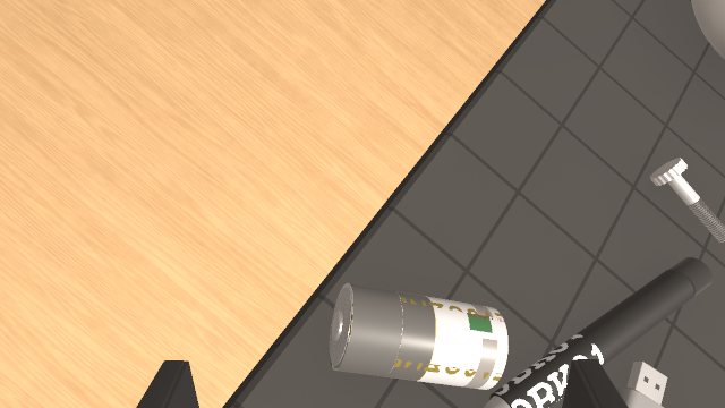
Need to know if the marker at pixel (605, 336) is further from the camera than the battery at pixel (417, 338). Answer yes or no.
Yes.

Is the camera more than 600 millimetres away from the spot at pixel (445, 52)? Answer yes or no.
Yes.

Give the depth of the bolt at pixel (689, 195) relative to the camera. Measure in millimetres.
I'd say 220 millimetres.

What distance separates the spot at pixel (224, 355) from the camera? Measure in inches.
The depth is 32.3 inches.

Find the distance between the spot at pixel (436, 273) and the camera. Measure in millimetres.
Depth: 185 millimetres.

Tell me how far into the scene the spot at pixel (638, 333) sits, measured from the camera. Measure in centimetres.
Somewhere near 18.7 centimetres.

